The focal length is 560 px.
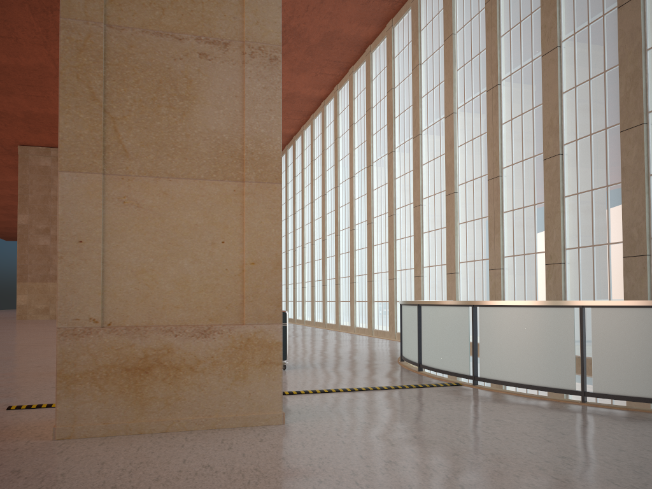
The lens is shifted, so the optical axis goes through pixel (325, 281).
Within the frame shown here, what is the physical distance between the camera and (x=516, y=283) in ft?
67.1

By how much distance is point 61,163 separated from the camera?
7.47 m

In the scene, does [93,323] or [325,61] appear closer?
[93,323]

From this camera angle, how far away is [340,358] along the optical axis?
56.7ft

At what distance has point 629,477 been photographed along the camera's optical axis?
5662mm

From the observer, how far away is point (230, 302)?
808 centimetres

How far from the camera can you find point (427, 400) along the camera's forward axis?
1010cm

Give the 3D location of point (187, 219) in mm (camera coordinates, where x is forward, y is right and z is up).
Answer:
(7944, -1953, 875)

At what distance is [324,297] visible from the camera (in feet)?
143

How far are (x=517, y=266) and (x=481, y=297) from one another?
2653 mm

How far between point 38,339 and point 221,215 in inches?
884

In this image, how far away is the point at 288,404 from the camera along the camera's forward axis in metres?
9.73

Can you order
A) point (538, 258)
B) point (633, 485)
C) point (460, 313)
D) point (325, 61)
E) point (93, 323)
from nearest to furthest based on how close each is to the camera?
point (633, 485) → point (93, 323) → point (460, 313) → point (538, 258) → point (325, 61)

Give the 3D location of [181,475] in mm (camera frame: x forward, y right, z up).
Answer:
(5814, -1495, -2001)

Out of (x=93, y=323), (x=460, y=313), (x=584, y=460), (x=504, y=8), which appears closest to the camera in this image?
(x=584, y=460)

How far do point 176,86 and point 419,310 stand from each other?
825 centimetres

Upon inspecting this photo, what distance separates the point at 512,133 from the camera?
20685mm

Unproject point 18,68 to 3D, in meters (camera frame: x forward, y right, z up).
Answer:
(37.55, -20.47, 14.19)

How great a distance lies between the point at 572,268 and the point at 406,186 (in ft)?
43.3

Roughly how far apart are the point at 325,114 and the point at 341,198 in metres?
8.10

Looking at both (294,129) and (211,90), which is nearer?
(211,90)

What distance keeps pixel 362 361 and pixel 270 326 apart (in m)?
8.71
